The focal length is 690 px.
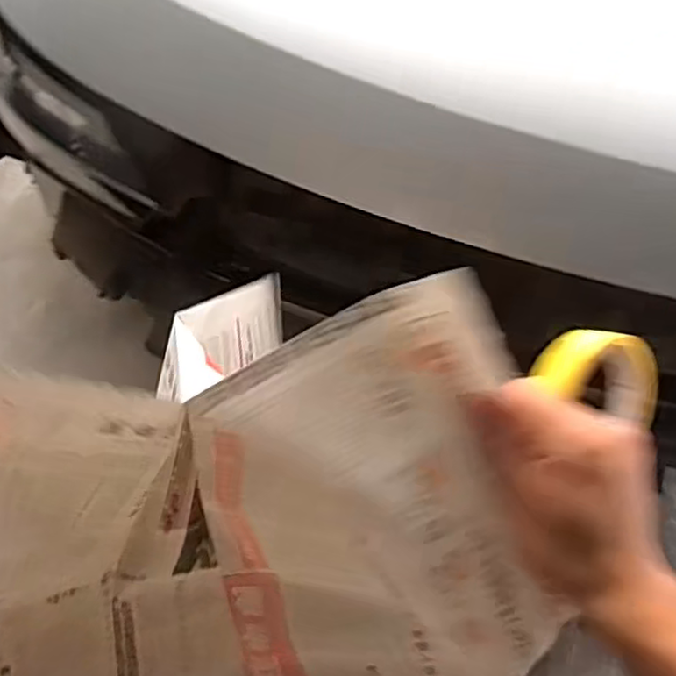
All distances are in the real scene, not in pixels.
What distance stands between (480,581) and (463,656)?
0.089 m

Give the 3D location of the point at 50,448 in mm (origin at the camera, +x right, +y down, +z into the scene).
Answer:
(-161, 62, 366)

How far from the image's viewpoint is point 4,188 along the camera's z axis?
5.605 ft

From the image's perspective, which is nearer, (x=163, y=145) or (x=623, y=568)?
(x=623, y=568)

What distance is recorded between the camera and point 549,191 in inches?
35.32

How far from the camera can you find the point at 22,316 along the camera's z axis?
1.602 metres

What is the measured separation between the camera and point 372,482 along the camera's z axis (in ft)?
1.227

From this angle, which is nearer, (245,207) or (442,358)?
(442,358)

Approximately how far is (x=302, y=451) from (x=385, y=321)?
8.4 centimetres

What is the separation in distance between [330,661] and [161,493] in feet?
0.598

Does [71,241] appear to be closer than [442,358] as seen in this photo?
No

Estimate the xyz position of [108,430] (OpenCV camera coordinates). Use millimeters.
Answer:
(-130, 52, 372)

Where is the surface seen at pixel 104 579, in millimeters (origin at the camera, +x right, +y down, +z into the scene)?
(-199, 205, 552)

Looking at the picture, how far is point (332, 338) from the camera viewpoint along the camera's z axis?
0.366m

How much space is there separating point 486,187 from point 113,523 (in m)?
0.636

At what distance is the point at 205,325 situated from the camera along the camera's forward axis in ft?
1.675

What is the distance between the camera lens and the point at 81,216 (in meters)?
0.998

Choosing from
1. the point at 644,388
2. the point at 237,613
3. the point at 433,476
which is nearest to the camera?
the point at 433,476

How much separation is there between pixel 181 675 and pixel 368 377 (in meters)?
0.404

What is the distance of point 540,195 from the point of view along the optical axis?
901 mm

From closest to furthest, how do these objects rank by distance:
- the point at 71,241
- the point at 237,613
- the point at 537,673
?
the point at 237,613 → the point at 71,241 → the point at 537,673

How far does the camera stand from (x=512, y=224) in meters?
0.922

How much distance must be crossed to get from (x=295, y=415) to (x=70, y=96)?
511 millimetres
